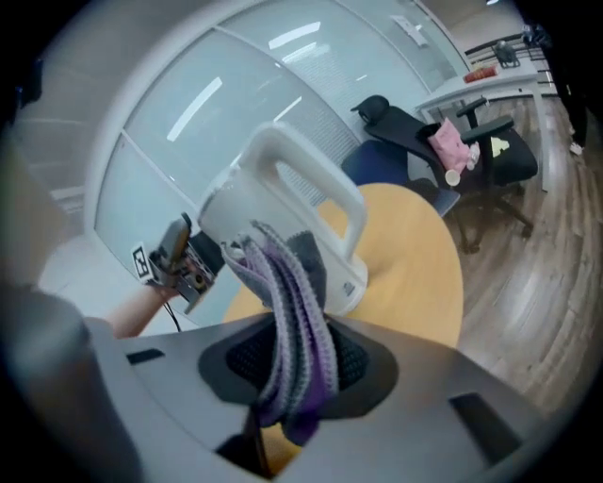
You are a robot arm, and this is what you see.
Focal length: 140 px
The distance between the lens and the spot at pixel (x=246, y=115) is 26.6 in.
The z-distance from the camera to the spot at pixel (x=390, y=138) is 22.9 in.
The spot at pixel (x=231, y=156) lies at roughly 29.8 in from the camera.
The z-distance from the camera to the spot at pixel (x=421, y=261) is 6.9 in.
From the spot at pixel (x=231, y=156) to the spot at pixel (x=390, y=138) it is 36.6 in.
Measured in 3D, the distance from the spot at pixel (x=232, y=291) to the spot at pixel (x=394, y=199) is 47.6 in.
